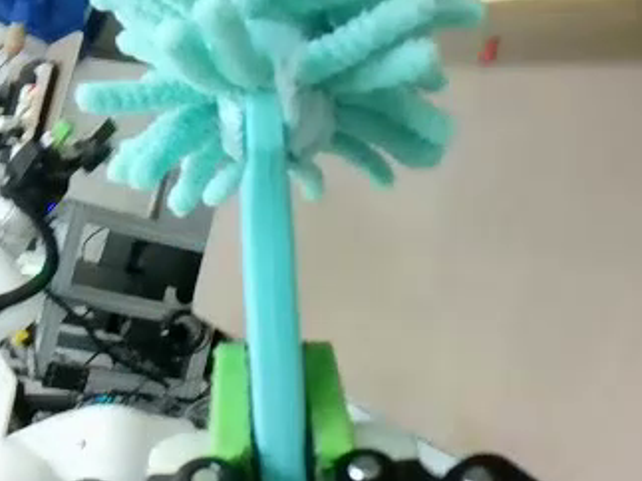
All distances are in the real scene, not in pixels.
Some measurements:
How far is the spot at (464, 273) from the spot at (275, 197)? 59.8 centimetres.
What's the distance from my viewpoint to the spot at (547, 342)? 61.0 centimetres.
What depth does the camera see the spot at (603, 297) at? 57.5 centimetres.
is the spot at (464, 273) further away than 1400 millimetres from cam No.
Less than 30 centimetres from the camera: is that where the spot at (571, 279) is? No.
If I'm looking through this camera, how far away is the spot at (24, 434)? 82.0 centimetres.
